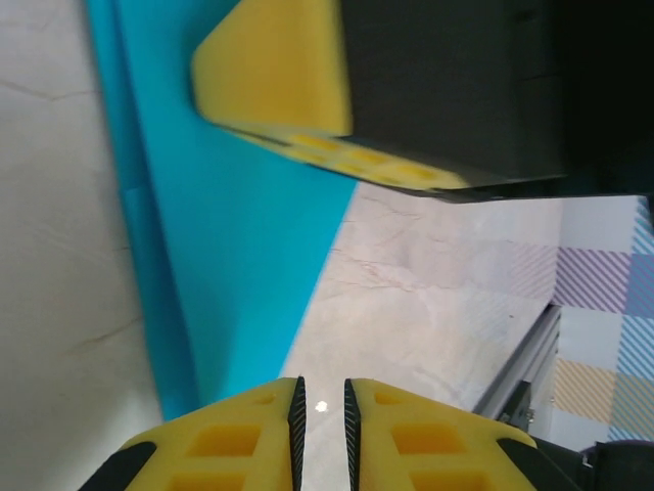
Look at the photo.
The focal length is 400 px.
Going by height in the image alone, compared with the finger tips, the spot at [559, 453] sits lower.
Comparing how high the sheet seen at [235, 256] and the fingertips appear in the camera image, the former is higher.
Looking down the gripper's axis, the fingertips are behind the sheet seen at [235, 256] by 30 millimeters.
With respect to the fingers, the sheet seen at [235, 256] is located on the left.
